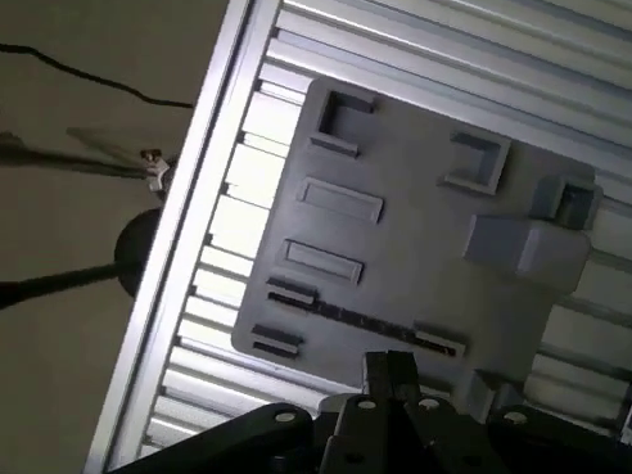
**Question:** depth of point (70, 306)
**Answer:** Around 121.2 cm

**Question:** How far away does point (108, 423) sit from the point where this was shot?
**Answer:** Around 38.9 cm

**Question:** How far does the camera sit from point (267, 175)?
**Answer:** Around 37.4 cm

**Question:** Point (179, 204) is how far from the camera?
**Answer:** Around 37.8 cm

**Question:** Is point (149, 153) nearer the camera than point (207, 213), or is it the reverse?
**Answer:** Point (207, 213)

